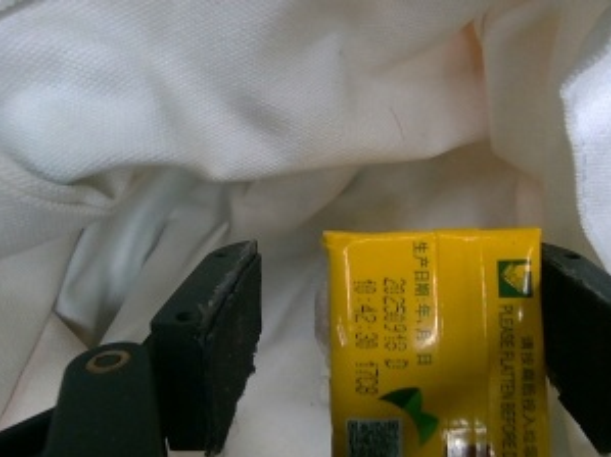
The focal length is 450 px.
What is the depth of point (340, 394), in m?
0.078
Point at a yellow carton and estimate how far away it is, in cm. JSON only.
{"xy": [440, 392], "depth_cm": 7.8}
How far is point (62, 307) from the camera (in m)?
0.148
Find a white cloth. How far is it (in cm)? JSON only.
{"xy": [148, 131], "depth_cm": 9.1}
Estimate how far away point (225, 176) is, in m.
0.106
